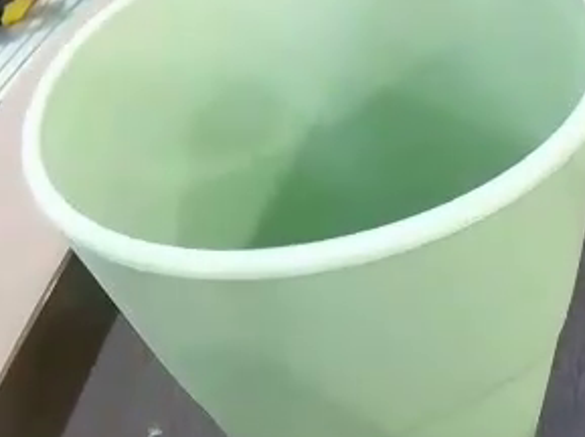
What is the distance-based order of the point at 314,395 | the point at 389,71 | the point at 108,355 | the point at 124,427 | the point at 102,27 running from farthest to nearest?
the point at 108,355, the point at 124,427, the point at 389,71, the point at 102,27, the point at 314,395

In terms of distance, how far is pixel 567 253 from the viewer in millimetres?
99

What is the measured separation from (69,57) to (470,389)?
8.2 cm

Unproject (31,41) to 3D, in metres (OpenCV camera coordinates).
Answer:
(-0.321, -0.217, 0.847)

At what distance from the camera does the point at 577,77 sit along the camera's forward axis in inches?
4.10

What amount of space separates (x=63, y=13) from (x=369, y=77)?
2.713 ft

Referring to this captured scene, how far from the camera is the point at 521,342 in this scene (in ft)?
0.337

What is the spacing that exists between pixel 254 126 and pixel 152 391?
0.144 m

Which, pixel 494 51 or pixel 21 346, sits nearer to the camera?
pixel 494 51

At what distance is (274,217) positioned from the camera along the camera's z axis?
16.6 cm

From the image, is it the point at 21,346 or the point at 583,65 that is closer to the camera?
the point at 583,65

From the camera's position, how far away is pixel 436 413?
104 millimetres

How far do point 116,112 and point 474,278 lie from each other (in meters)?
0.072

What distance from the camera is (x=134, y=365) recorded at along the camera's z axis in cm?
27.4

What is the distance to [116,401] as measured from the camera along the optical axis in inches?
10.39

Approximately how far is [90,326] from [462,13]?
206 mm

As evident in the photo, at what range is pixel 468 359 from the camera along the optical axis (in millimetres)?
96

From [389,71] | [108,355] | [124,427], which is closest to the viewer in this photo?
[389,71]

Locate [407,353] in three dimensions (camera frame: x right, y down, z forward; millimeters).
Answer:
(14, 17, 90)

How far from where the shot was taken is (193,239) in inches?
5.76

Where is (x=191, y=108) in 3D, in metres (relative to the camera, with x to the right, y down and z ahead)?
(-0.020, -0.021, 0.142)

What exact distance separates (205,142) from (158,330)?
58mm

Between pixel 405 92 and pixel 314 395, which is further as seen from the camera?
pixel 405 92
